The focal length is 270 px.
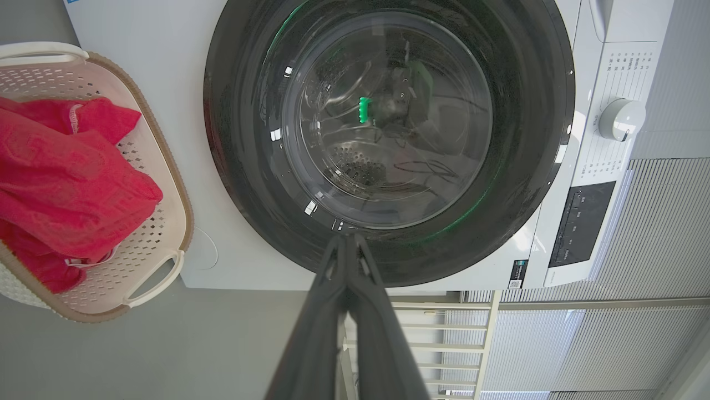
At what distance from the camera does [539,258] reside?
0.427 m

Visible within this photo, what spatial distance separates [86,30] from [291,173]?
33.8 cm

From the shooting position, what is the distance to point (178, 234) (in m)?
0.406

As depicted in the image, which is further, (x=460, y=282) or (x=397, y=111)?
(x=460, y=282)

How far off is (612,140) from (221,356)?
2.926 feet

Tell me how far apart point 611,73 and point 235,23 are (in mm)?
443

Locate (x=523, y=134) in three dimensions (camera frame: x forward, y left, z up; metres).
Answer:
(0.309, -0.197, 0.069)

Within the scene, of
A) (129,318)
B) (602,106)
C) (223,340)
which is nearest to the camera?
(602,106)

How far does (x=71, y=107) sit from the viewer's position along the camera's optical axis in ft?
0.984

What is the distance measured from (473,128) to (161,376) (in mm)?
685

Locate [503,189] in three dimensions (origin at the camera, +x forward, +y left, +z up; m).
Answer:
(0.339, -0.190, 0.004)

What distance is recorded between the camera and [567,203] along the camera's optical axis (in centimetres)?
38.2

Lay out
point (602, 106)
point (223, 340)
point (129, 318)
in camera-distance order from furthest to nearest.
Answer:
point (223, 340)
point (129, 318)
point (602, 106)

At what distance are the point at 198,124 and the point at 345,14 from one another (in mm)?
250

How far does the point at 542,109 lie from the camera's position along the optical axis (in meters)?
0.288

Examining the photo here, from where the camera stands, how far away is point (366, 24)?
0.319 meters

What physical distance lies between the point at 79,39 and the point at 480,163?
1.899ft

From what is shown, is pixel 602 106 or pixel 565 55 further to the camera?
pixel 602 106

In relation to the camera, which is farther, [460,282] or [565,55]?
[460,282]

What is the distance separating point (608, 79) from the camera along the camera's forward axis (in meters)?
0.308

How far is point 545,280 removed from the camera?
450 millimetres

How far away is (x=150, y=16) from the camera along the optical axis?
325 mm

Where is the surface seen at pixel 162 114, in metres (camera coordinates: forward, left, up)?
(0.378, 0.275, 0.113)
